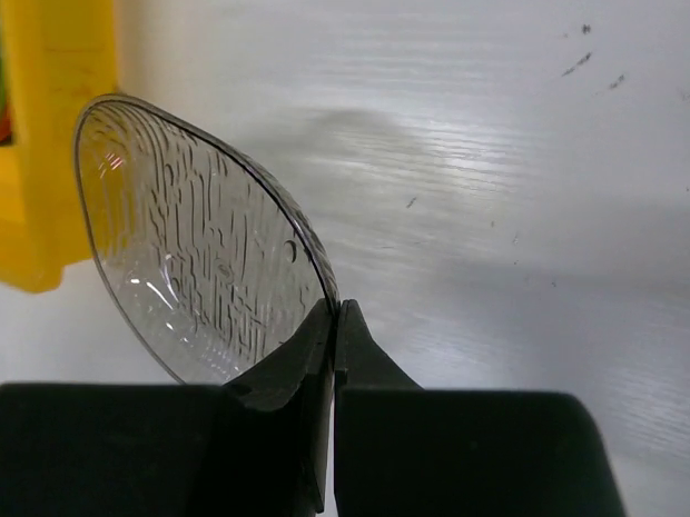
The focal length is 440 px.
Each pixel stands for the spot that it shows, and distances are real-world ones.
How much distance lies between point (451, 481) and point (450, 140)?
167 millimetres

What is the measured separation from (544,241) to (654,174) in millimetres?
43

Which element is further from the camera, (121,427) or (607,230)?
(607,230)

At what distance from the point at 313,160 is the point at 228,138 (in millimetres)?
55

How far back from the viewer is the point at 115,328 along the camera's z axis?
0.32m

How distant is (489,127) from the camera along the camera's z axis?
17.0 cm

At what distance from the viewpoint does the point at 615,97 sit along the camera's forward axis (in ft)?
0.49

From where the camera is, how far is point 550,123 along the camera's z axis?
0.16m

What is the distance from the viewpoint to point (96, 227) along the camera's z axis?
0.20m

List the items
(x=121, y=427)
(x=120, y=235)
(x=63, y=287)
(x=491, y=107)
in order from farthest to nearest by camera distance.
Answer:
(x=63, y=287) > (x=120, y=235) > (x=491, y=107) > (x=121, y=427)

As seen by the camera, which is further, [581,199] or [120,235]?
[120,235]

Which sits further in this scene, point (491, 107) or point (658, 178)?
point (491, 107)

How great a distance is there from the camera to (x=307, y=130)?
0.690 feet

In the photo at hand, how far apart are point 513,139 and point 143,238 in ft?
0.53

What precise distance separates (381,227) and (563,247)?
3.05 inches

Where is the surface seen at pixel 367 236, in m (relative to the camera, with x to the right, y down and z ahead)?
(0.011, -0.011, 0.206)

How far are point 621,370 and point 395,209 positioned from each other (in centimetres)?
11.1

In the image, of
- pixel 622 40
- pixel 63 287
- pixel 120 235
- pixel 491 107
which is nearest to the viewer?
pixel 622 40

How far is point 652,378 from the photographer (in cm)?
16.0

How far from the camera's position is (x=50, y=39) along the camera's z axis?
0.22 metres

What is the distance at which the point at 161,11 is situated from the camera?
0.786 feet

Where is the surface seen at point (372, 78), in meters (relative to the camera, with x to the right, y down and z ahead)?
(0.012, -0.079, 0.189)

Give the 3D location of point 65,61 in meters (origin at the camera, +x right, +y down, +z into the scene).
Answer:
(-0.150, -0.106, 0.233)
